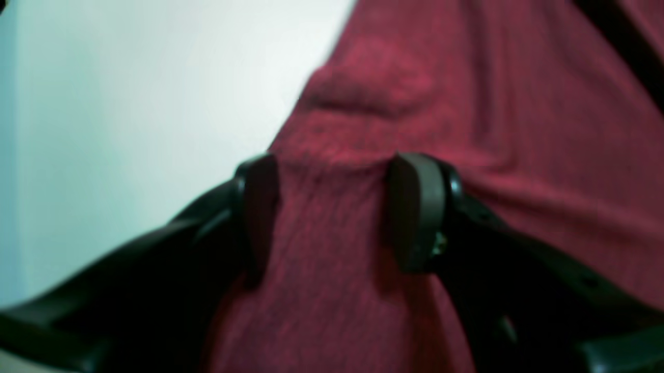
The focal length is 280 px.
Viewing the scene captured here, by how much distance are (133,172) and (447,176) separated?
122 millimetres

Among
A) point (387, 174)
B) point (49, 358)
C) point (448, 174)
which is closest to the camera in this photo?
point (49, 358)

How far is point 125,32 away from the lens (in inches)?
5.07

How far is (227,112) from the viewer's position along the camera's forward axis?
0.391ft

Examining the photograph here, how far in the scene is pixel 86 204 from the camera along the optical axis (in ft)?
0.374

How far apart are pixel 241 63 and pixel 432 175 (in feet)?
0.313

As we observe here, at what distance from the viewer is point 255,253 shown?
92mm

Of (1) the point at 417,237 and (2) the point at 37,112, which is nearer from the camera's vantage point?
(1) the point at 417,237

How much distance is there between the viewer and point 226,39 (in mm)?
126

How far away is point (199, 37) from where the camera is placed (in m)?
0.127

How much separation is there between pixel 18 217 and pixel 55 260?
2.7 cm

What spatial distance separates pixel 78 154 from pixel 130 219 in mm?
39

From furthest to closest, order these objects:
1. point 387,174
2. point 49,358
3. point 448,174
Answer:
point 387,174
point 448,174
point 49,358

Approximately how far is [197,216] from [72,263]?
0.078 meters

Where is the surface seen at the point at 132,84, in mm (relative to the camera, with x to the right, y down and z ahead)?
(-91, -47, 124)

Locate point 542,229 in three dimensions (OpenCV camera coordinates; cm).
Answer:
(8.8, 1.7, 12.0)

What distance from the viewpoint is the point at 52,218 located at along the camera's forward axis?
0.114 metres

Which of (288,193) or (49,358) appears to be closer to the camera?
(49,358)

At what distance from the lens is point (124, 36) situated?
0.128m

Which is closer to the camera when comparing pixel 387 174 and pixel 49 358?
pixel 49 358

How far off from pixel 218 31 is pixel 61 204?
0.099 meters

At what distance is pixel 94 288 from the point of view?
0.049m

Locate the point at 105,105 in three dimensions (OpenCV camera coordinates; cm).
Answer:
(-10.2, -3.7, 12.2)
